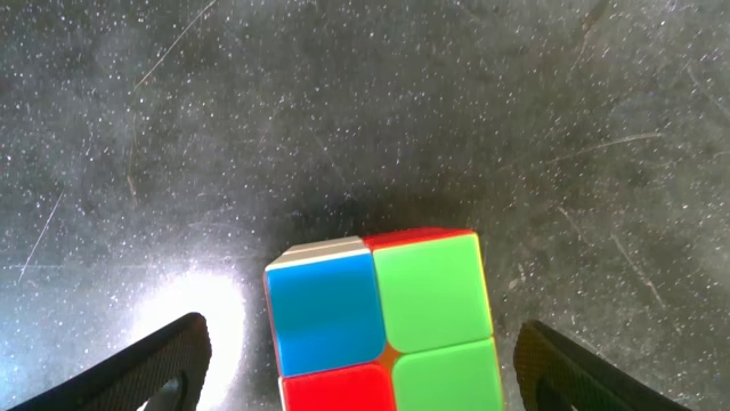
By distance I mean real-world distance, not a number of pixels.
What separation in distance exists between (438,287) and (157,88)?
12.2cm

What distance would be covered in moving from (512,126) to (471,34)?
3.9 centimetres

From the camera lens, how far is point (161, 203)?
0.440 feet

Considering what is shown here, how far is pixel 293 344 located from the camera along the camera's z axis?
0.083 metres

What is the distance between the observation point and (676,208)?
0.144m

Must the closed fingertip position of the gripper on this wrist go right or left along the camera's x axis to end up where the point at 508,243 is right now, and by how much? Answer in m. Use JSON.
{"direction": "right", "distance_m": 0.054}

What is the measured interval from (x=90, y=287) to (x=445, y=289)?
124mm

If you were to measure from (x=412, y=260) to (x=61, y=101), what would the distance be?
13.9cm

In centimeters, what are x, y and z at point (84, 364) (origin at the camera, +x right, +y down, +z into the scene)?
(-9.7, 5.4, 12.9)

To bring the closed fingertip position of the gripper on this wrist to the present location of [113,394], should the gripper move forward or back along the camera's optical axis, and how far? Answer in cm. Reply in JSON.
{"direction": "back", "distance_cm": 3.6}

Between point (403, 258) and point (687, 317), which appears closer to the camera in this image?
point (403, 258)

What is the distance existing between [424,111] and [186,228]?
0.320 feet

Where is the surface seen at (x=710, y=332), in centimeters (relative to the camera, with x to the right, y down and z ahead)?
(13.3, 4.7, 14.2)

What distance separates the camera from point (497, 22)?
0.475 feet

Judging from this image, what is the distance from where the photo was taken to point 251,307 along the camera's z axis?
13.4 centimetres

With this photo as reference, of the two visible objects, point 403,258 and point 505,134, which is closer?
point 403,258

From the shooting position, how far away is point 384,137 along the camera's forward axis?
14.0 centimetres

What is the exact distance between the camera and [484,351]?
8.6 centimetres

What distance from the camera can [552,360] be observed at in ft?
0.258

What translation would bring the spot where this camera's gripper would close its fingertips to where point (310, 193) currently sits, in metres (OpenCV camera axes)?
(-0.019, -0.036, 0.038)

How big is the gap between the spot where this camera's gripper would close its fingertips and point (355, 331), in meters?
0.016

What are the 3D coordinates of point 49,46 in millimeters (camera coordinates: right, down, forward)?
(-114, -59, 135)

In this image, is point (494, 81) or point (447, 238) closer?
point (447, 238)

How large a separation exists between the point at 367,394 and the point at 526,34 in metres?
0.141

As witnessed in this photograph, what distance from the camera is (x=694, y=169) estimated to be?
0.146 metres
